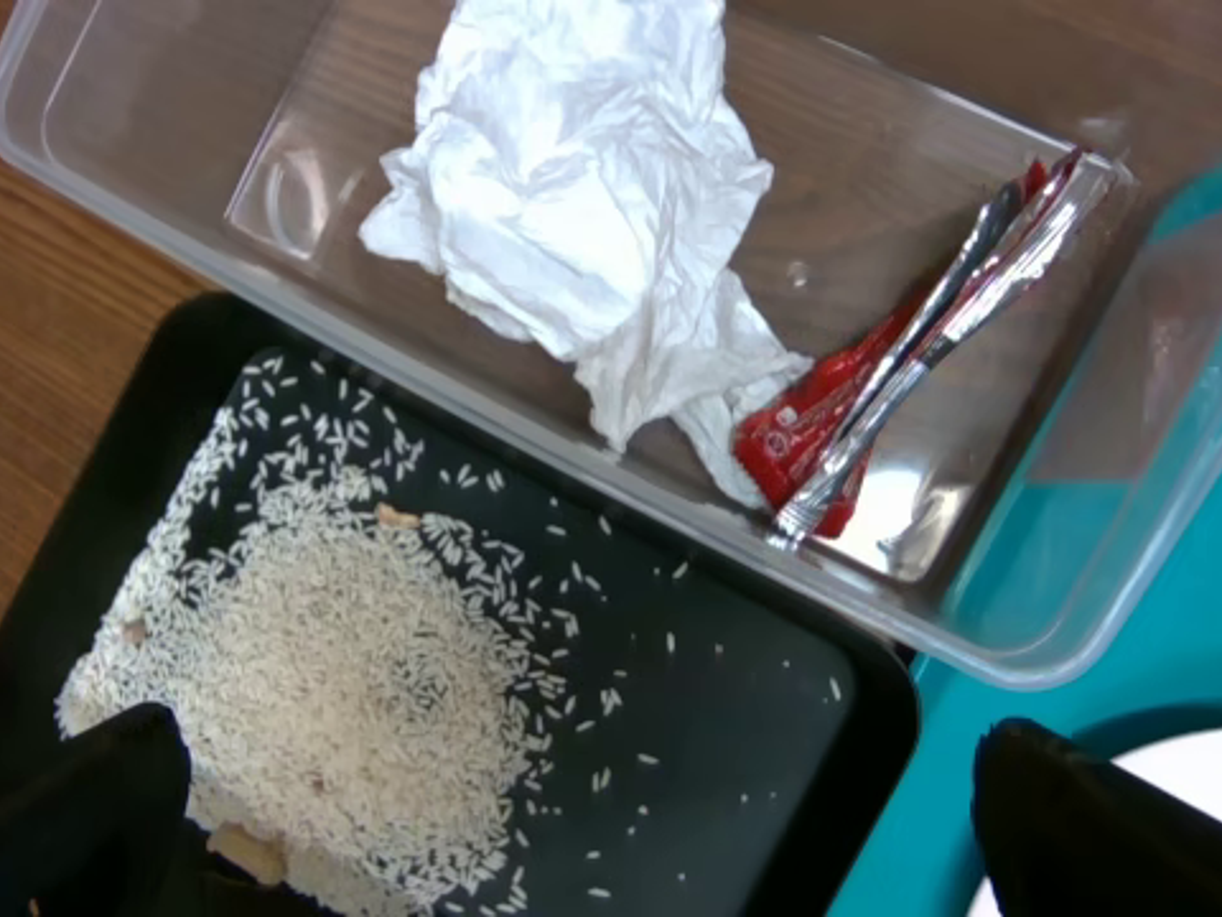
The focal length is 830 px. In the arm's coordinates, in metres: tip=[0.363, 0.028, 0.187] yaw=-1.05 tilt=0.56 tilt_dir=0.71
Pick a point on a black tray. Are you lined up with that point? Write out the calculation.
Black tray: pixel (731, 714)
Spot straight below the gripper: (646, 613)
Offset right in the picture ≈ 0.029 m
Offset up in the picture ≈ -0.033 m
Picture right, in the arm's axes = (cos(yaw), sin(yaw)) = (cos(-1.05), sin(-1.05)) = (0.498, -0.867)
Picture up, in the arm's axes = (-sin(yaw), cos(yaw)) = (0.867, 0.498)
Move = offset right × picture right + offset up × picture up = 0.029 × (0.498, -0.867) + (-0.033) × (0.867, 0.498) = (-0.014, -0.042) m
Goal = tip + move = (0.363, 0.028) + (-0.014, -0.042) = (0.349, -0.014) m
Distance to move = √((-0.014)² + (-0.042)²) = 0.044 m
Lined up (within 0.02 m)? 0.044 ≥ 0.02, so no
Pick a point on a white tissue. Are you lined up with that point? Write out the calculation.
White tissue: pixel (579, 177)
Spot straight below the gripper: (646, 613)
Offset right in the picture ≈ -0.021 m
Offset up in the picture ≈ 0.142 m
Picture right, in the arm's axes = (cos(yaw), sin(yaw)) = (cos(-1.05), sin(-1.05)) = (0.498, -0.867)
Picture up, in the arm's axes = (-sin(yaw), cos(yaw)) = (0.867, 0.498)
Move = offset right × picture right + offset up × picture up = -0.021 × (0.498, -0.867) + 0.142 × (0.867, 0.498) = (0.113, 0.089) m
Goal = tip + move = (0.363, 0.028) + (0.113, 0.089) = (0.476, 0.117) m
Distance to move = √(0.113² + 0.089²) = 0.144 m
Lined up (within 0.02 m)? 0.144 ≥ 0.02, so no
